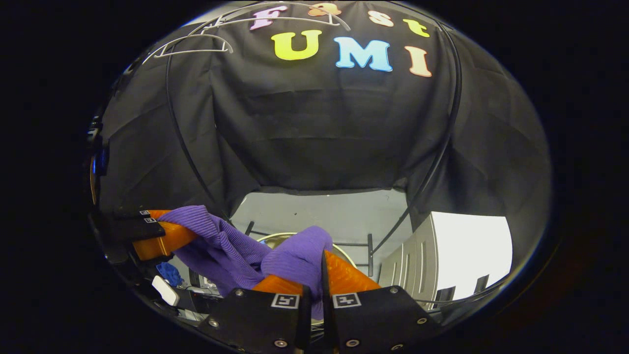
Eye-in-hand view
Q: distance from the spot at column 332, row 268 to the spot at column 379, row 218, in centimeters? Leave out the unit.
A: 106.2
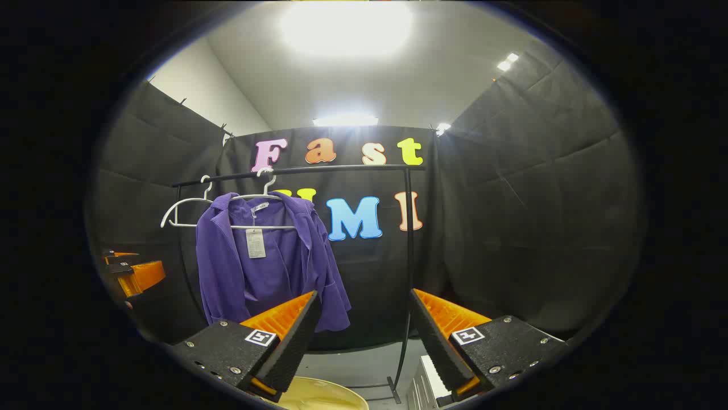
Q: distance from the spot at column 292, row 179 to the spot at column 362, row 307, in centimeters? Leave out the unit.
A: 108.1
